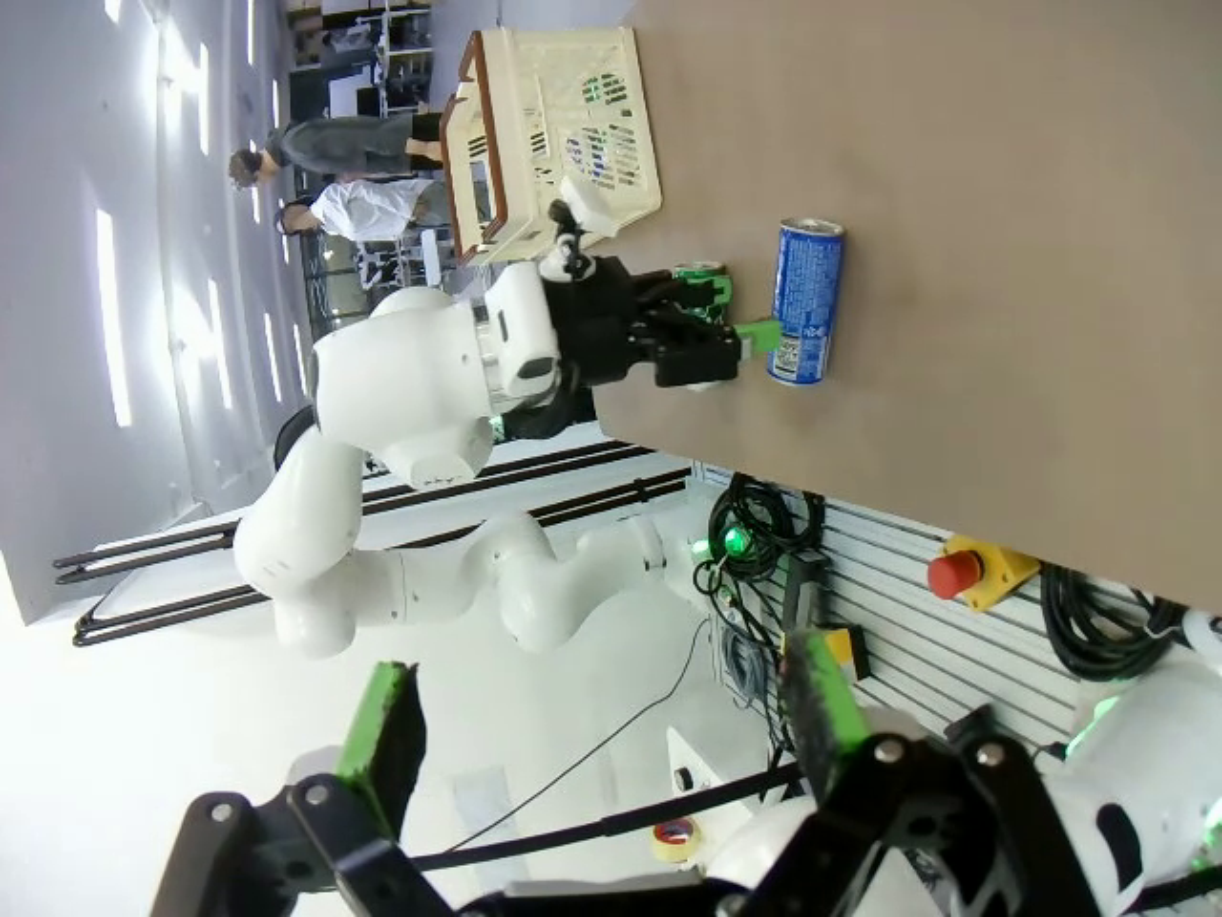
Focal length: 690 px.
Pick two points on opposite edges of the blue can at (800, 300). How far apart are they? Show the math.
Real span ≈ 5.0 cm
Edge pixels: (773, 298), (834, 304)
Apparent span = √((834 − 773)² + (304 − 298)²) = 61 px
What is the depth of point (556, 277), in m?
0.461
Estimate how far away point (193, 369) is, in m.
4.014
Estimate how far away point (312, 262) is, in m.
6.031
